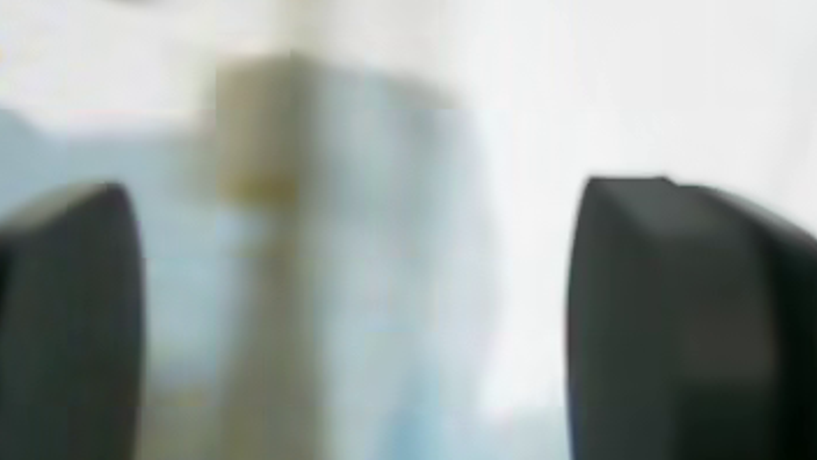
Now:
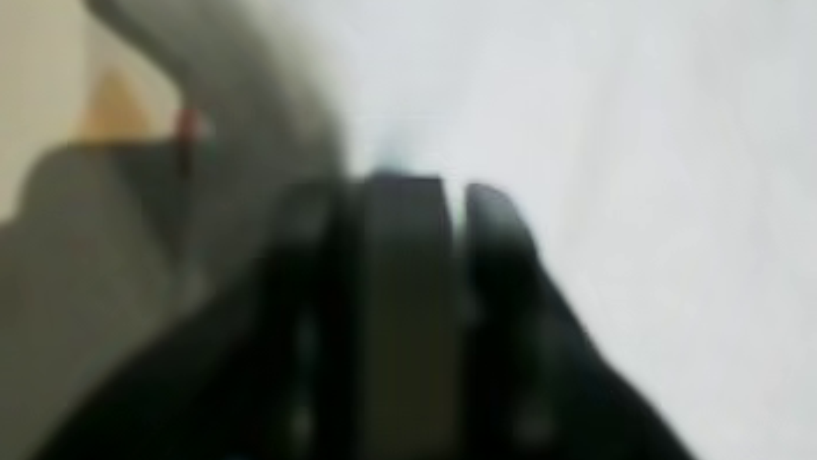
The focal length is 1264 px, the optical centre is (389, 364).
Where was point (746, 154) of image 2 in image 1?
out of view
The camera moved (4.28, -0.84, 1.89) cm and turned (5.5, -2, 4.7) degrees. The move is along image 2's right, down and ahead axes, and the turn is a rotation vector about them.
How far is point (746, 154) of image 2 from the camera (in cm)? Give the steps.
Same point in image 1: out of view, so can't triangulate
Estimated depth: about 14.5 cm
